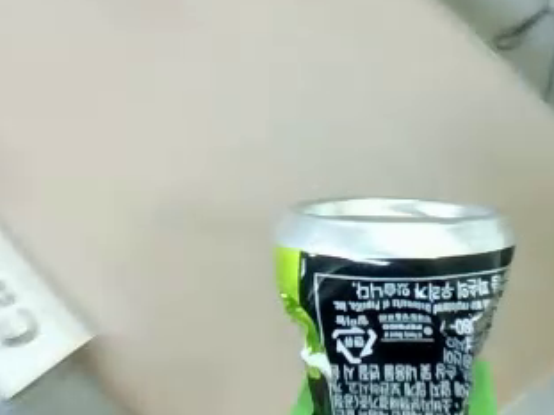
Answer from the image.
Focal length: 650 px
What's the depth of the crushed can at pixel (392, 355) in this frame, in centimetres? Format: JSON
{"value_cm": 11}

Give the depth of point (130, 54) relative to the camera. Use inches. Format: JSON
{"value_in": 14}

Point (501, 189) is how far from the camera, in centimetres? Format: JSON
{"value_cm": 31}

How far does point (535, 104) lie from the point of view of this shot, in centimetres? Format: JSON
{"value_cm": 29}

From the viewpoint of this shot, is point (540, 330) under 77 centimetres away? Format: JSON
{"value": true}

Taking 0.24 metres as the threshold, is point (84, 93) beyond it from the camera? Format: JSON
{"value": true}

